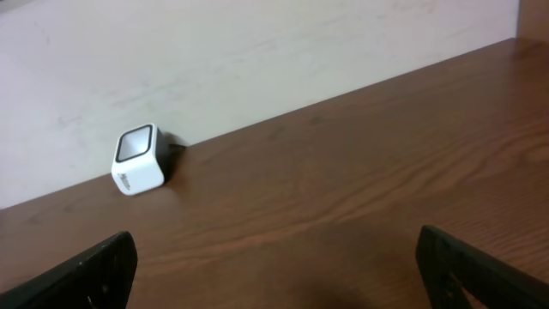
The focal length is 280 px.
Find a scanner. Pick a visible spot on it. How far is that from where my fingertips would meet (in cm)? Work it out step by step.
Where the fingertips would meet: pixel (271, 255), depth ~ 9.5 cm
Scanner: pixel (139, 160), depth ~ 48.1 cm
Forward = object depth - fingertip depth = 48.1 - 9.5 = 38.6 cm
Right of the fingertips ~ -23.0 cm
Down from the fingertips ~ -2.3 cm
Total distance = sqrt(forward**2 + right**2 + down**2) = sqrt(38.6**2 + (-23.0)**2 + (-2.3)**2) = 45.0 cm
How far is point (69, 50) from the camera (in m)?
0.503
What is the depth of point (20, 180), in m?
0.628
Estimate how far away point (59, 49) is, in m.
0.501
